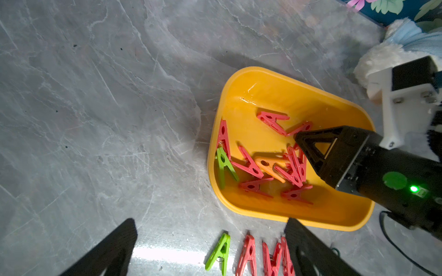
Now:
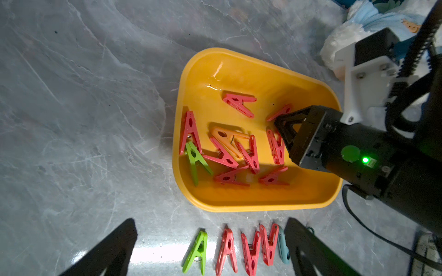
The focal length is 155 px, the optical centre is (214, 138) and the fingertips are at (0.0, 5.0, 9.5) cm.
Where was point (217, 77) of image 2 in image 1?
[251, 92]
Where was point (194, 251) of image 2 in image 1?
[217, 251]
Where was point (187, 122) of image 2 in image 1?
[220, 130]
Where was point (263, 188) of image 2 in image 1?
[285, 202]
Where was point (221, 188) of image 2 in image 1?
[245, 195]
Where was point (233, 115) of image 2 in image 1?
[264, 129]
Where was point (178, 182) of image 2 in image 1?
[212, 182]
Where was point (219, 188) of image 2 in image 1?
[243, 194]
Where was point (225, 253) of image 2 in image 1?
[246, 259]
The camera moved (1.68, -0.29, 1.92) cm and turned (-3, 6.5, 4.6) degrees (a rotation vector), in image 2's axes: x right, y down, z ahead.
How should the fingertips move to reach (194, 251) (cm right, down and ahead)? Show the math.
Same point in image 1: (217, 251)
Lens distortion: small
Corrected for the turn = (217, 251) rotated by (3, -6.5, -4.6) degrees = (208, 239)
Shift in x = 208 - 194 = 14 px
Pixels from centre = 208 - 214 = -6 px
Depth = (focal length * move right - pixels from centre * move ahead) / shift = (155 * 1.68 - (-6) * 1.92) / 14 = (260.4 - (-11.52)) / 14 = 271.92 / 14 = 19.4 cm
Right of the camera ≈ -2.4 cm
Down from the camera ≈ 13.3 cm
Offset = (right, down, depth) - fingertips = (-2.4, 13.3, 19.4) - (0.0, 5.0, 9.5) = (-2.4, 8.3, 9.9) cm
Between the fingers? no
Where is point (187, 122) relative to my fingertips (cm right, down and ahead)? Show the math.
Same point in image 1: (220, 130)
Lens distortion: small
Corrected for the turn = (220, 130) rotated by (3, -6.5, -4.6) degrees = (201, 122)
Shift in x = 201 - 187 = 14 px
Pixels from centre = 201 - 214 = -13 px
Depth = (focal length * move right - pixels from centre * move ahead) / shift = (155 * 1.68 - (-13) * 1.92) / 14 = (260.4 - (-24.96)) / 14 = 285.36 / 14 = 20.4 cm
Right of the camera ≈ -3.5 cm
Down from the camera ≈ -1.9 cm
Offset = (right, down, depth) - fingertips = (-3.5, -1.9, 20.4) - (0.0, 5.0, 9.5) = (-3.5, -6.9, 10.9) cm
Between the fingers? no
